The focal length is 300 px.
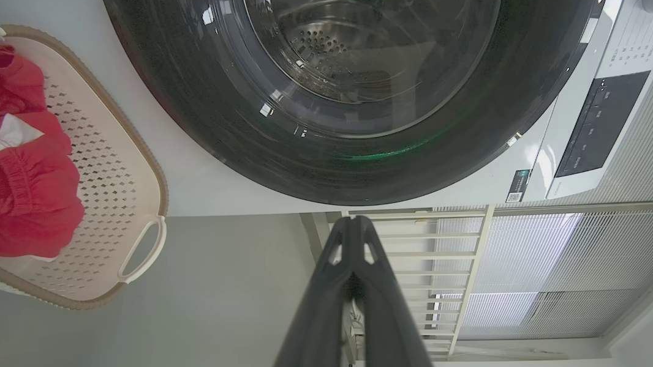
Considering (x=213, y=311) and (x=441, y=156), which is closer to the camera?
(x=441, y=156)

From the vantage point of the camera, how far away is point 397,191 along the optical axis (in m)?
0.385

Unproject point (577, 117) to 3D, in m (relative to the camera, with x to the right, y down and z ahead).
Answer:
(0.310, -0.082, 0.339)

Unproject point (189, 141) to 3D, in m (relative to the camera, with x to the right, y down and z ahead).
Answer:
(-0.186, -0.057, 0.423)

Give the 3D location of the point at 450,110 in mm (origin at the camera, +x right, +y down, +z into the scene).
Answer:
(141, -83, 330)

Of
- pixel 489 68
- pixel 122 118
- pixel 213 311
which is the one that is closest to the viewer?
pixel 489 68

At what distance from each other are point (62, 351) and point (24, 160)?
0.309m

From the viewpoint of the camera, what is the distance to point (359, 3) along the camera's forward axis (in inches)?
12.12

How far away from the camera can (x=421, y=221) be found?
1.652 metres

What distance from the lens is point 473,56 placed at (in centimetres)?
29.4

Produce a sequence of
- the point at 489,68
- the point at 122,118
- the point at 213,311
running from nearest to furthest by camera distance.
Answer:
1. the point at 489,68
2. the point at 122,118
3. the point at 213,311

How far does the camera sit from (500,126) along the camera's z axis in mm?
316

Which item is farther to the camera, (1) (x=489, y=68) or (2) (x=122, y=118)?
(2) (x=122, y=118)

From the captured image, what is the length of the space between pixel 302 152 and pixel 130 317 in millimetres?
458

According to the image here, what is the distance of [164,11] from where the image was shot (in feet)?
0.957

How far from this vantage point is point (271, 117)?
14.73 inches

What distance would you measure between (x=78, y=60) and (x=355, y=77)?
1.015 feet

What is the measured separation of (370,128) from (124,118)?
31.7 centimetres

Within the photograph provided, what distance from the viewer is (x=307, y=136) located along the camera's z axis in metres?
0.379

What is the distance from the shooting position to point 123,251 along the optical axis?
1.339 ft

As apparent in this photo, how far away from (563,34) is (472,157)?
0.148 metres

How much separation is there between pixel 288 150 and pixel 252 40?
0.136m
